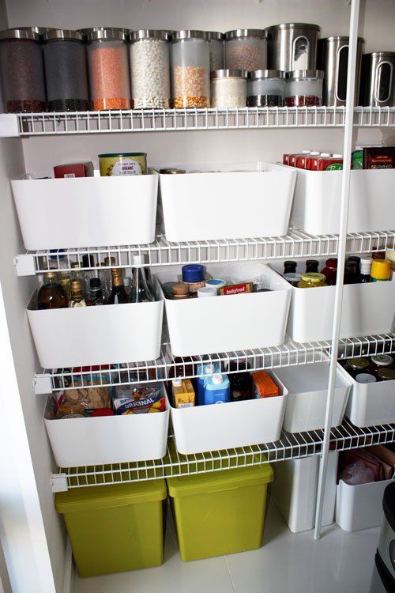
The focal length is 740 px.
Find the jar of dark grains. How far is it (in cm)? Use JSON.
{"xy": [65, 70], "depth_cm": 148.6}
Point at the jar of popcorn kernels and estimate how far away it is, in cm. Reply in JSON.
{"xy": [190, 69], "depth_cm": 153.0}
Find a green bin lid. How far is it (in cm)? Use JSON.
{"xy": [110, 496], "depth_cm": 177.0}
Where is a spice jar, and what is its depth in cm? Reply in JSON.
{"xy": [108, 69], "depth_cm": 150.2}
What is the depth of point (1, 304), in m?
1.442
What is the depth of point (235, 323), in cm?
168.1
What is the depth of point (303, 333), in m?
1.731
